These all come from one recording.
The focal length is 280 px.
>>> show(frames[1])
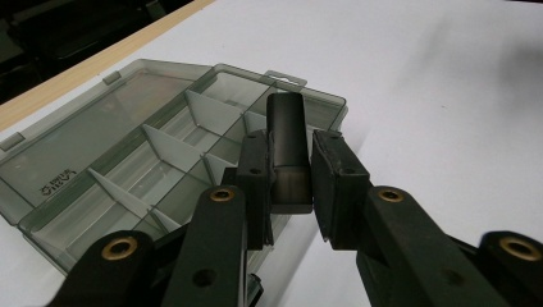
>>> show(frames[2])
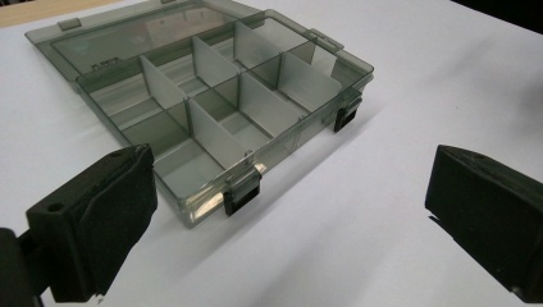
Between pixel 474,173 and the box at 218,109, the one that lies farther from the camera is the box at 218,109.
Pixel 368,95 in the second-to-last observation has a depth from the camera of 28cm.
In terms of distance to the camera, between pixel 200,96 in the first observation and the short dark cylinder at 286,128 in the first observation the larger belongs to pixel 200,96 in the first observation.
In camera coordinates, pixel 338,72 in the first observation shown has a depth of 31cm.
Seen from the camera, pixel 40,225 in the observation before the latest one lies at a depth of 17cm.
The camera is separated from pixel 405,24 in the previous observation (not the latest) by 38cm.
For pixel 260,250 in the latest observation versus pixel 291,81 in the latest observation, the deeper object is pixel 291,81 in the latest observation.
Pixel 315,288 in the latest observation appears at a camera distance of 16cm.
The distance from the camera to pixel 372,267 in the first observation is 7cm.
